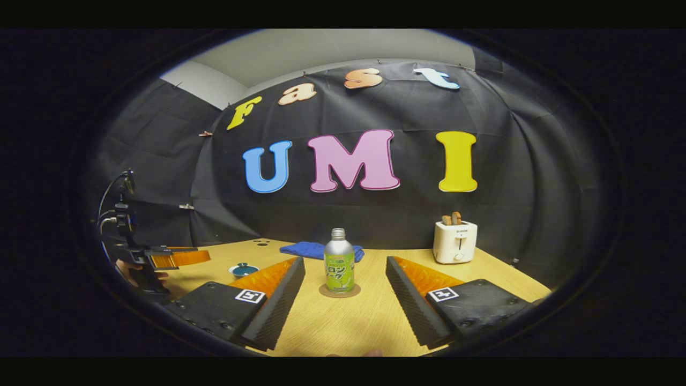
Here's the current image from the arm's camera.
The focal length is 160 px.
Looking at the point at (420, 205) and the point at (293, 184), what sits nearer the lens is the point at (420, 205).
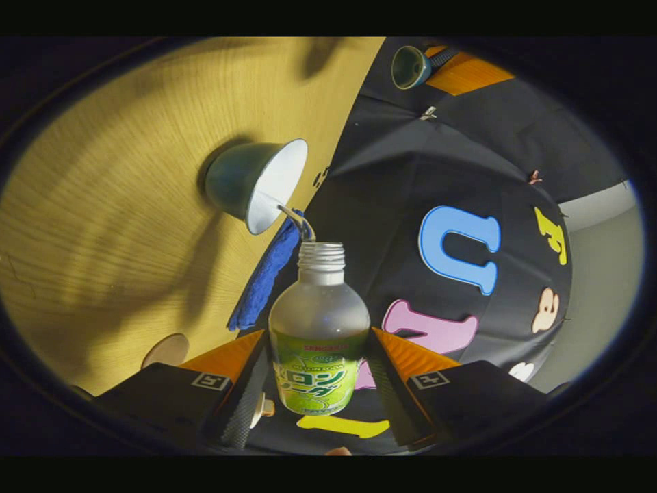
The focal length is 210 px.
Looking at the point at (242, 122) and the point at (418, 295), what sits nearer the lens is the point at (242, 122).
